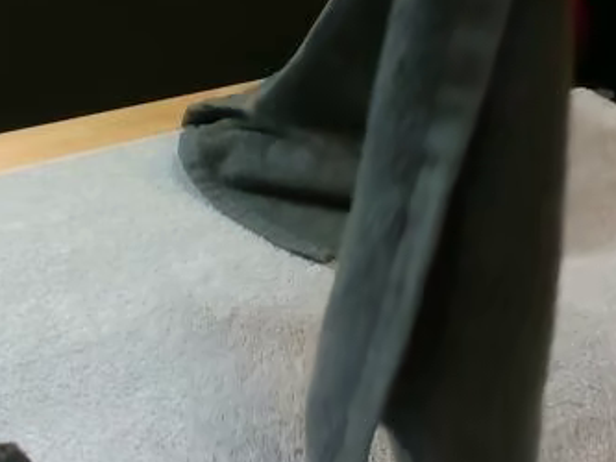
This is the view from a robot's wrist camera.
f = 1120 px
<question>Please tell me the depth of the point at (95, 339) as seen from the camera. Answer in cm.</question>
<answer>60.0 cm</answer>
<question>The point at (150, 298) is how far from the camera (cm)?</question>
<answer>63.3 cm</answer>
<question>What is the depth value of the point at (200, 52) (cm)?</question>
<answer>97.2 cm</answer>
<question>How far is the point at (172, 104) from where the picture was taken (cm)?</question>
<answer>85.5 cm</answer>
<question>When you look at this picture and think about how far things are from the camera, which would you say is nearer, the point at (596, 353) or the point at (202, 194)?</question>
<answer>the point at (596, 353)</answer>
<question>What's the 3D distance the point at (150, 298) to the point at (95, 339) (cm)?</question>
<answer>4.5 cm</answer>
